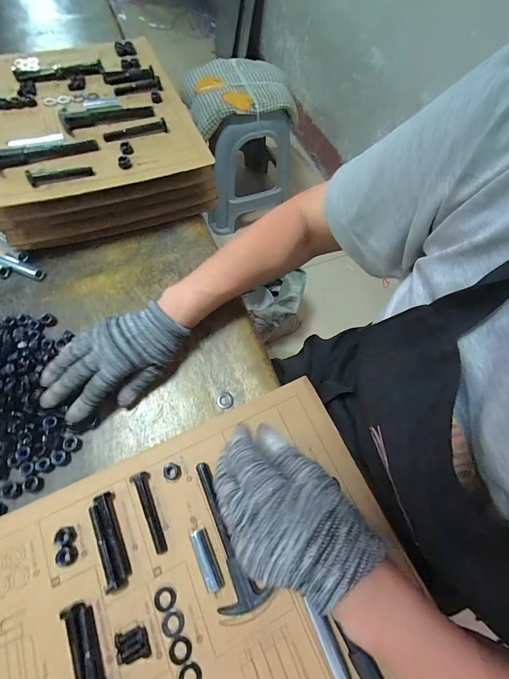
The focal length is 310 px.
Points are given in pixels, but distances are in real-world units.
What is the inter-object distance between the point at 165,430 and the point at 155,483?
2.27 inches

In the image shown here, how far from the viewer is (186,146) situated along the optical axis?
0.440 m

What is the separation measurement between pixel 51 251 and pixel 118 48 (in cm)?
40.1

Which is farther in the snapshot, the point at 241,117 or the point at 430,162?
the point at 241,117

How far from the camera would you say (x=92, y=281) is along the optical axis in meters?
0.434

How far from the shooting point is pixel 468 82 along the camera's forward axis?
19.4 centimetres

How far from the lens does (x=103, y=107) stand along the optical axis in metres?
0.457

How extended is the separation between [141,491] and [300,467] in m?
0.174

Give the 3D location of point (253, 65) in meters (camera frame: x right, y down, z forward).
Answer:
(-0.003, -1.058, 1.183)

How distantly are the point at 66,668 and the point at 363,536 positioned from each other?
0.282 meters

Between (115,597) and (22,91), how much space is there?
68.3cm

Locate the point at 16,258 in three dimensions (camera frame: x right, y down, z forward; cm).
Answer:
(-33.7, -11.4, 43.3)

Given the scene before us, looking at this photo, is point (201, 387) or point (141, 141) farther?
point (141, 141)

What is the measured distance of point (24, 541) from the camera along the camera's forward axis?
0.962ft

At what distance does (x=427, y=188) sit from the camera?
0.217 metres

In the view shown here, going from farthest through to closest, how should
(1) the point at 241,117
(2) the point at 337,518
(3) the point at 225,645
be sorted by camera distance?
(1) the point at 241,117 → (3) the point at 225,645 → (2) the point at 337,518

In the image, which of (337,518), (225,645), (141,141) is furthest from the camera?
(141,141)

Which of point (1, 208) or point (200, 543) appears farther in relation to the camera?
point (1, 208)

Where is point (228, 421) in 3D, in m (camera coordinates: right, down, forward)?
(-0.029, 0.093, 0.344)

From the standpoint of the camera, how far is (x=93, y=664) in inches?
9.88

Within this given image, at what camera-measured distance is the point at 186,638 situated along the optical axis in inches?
10.60

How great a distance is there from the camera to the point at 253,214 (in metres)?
1.496
